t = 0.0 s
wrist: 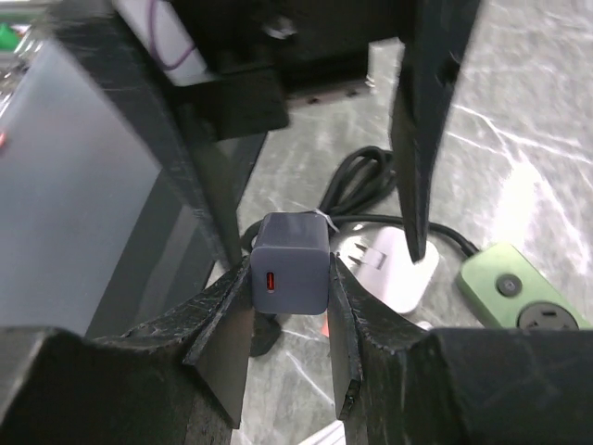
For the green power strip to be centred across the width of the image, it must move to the left.
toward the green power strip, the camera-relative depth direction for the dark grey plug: farther
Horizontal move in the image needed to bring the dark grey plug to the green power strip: right.
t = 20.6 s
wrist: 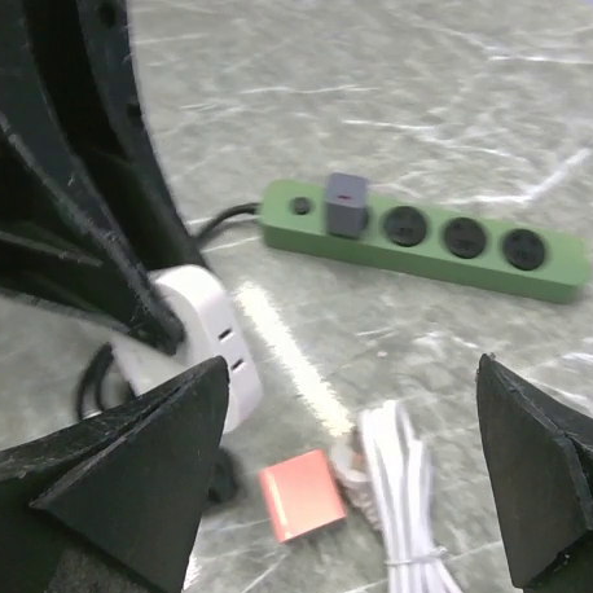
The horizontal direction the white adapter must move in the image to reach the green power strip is right.
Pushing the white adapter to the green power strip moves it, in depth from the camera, farther
